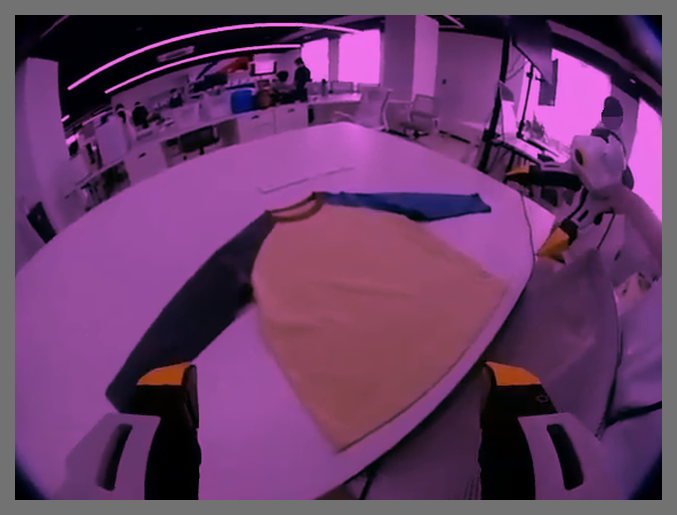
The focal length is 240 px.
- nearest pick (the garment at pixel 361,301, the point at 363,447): The point at 363,447
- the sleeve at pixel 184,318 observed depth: 30.0cm
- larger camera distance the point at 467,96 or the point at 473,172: The point at 467,96
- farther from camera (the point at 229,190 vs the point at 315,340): The point at 229,190
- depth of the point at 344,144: 89.4cm
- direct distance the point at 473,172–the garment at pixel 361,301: 73.8cm
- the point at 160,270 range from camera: 37.5cm
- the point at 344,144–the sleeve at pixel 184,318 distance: 84.2cm
